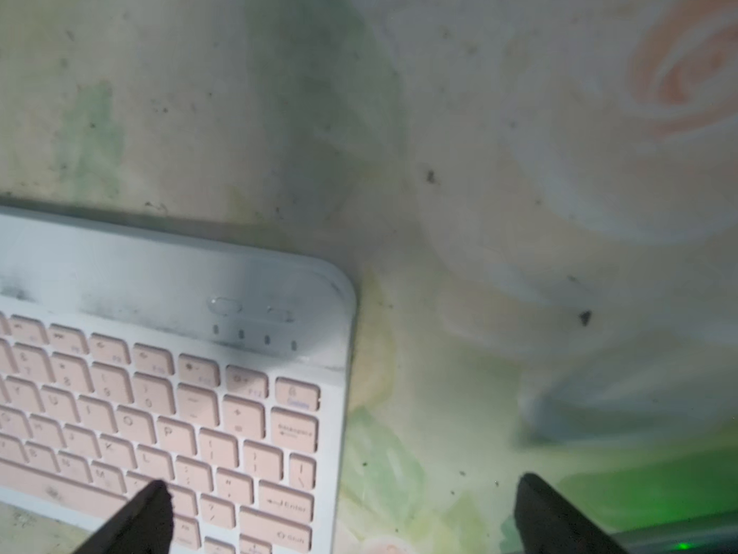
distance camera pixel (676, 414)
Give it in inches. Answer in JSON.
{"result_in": 4.0}
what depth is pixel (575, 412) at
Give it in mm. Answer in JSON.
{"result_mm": 105}
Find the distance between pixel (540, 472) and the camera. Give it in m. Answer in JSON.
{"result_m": 0.115}
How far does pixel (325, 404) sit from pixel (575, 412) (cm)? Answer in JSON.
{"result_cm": 7.2}
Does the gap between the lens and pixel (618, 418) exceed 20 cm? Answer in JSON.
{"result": false}
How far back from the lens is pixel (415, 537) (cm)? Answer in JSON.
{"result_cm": 13.4}
